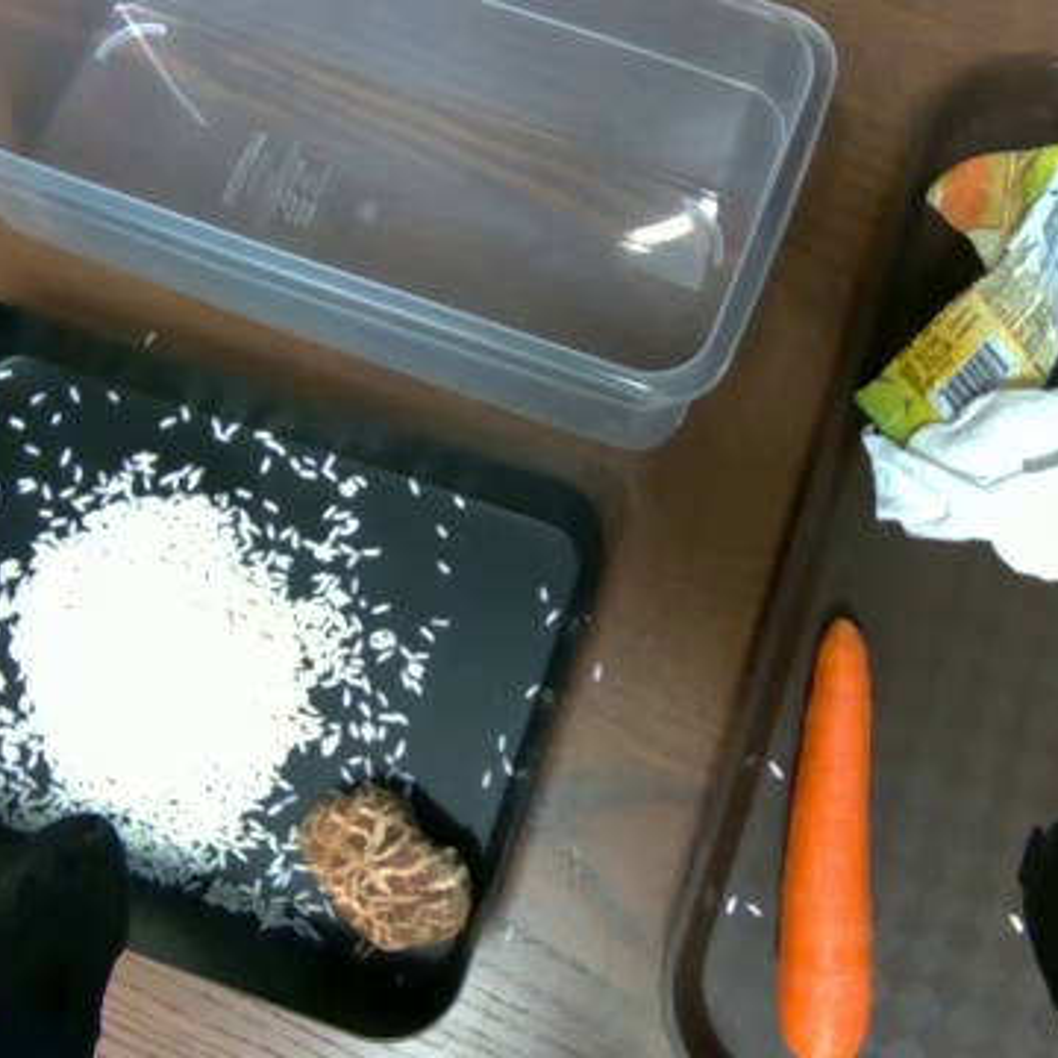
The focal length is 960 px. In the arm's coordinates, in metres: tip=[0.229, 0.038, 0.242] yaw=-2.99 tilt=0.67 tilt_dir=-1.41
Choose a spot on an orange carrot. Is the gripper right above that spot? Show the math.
Orange carrot: pixel (827, 953)
Where the gripper would land: (588, 772)
Error right in the image: about 0.076 m
Error up in the image: about -0.054 m
Image right, in the arm's axes = (cos(yaw), sin(yaw)) = (cos(-2.99), sin(-2.99)) = (-0.989, -0.151)
Image up, in the arm's axes = (-sin(yaw), cos(yaw)) = (0.151, -0.989)
Move = error right * image right + error up * image up = 0.076 * (-0.989, -0.151) + (-0.054) * (0.151, -0.989) = (-0.083, 0.042) m
Target = tip + move = (0.229, 0.038) + (-0.083, 0.042) = (0.146, 0.080) m
Length of the move = sqrt((-0.083)^2 + 0.042^2) = 0.093 m
Lined up (within 0.02 m)? 0.093 >= 0.02, so no
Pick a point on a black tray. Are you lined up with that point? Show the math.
Black tray: pixel (527, 515)
Where the gripper would land: (588, 772)
Error right in the image: about -0.024 m
Error up in the image: about 0.094 m
Image right, in the arm's axes = (cos(yaw), sin(yaw)) = (cos(-2.99), sin(-2.99)) = (-0.989, -0.151)
Image up, in the arm's axes = (-sin(yaw), cos(yaw)) = (0.151, -0.989)
Move = error right * image right + error up * image up = -0.024 * (-0.989, -0.151) + 0.094 * (0.151, -0.989) = (0.038, -0.089) m
Target = tip + move = (0.229, 0.038) + (0.038, -0.089) = (0.267, -0.051) m
Length of the move = sqrt(0.038^2 + (-0.089)^2) = 0.097 m
Lined up (within 0.02 m)? 0.097 >= 0.02, so no
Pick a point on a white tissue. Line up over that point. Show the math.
White tissue: pixel (1003, 480)
Where the gripper would land: (588, 772)
Error right in the image: about 0.142 m
Error up in the image: about 0.099 m
Image right, in the arm's axes = (cos(yaw), sin(yaw)) = (cos(-2.99), sin(-2.99)) = (-0.989, -0.151)
Image up, in the arm's axes = (-sin(yaw), cos(yaw)) = (0.151, -0.989)
Move = error right * image right + error up * image up = 0.142 * (-0.989, -0.151) + 0.099 * (0.151, -0.989) = (-0.125, -0.119) m
Target = tip + move = (0.229, 0.038) + (-0.125, -0.119) = (0.104, -0.081) m
Length of the move = sqrt((-0.125)^2 + (-0.119)^2) = 0.173 m
Lined up before moving (within 0.02 m)? 0.173 >= 0.02, so no
